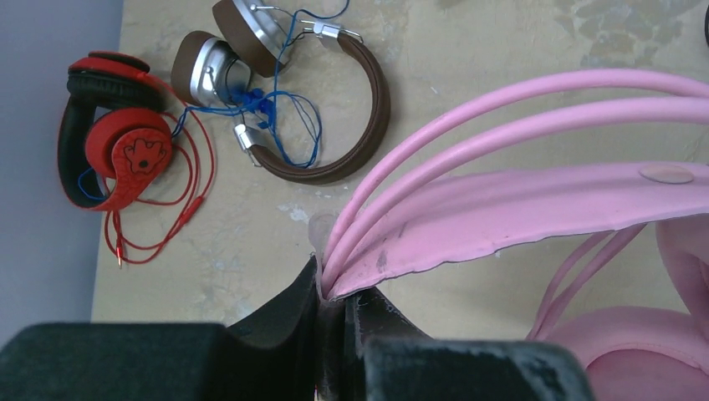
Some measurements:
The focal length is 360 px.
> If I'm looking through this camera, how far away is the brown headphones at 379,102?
31.8 cm
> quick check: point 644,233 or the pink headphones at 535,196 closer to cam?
The pink headphones at 535,196
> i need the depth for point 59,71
45.1 cm
